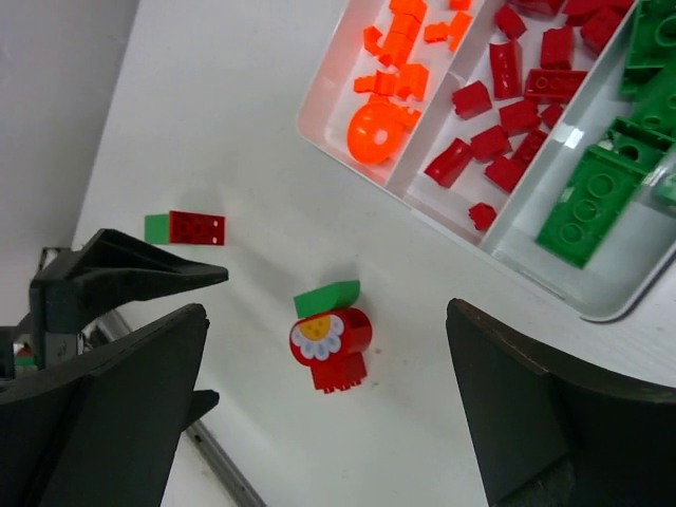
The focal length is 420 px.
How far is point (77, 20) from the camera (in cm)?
58.9
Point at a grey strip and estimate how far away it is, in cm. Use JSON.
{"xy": [111, 322], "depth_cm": 58.9}
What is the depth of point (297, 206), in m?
0.39
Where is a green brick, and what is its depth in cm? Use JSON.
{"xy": [339, 295], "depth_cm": 32.7}
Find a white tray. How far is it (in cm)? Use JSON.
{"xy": [635, 254], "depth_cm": 23.2}
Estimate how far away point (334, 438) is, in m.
0.36
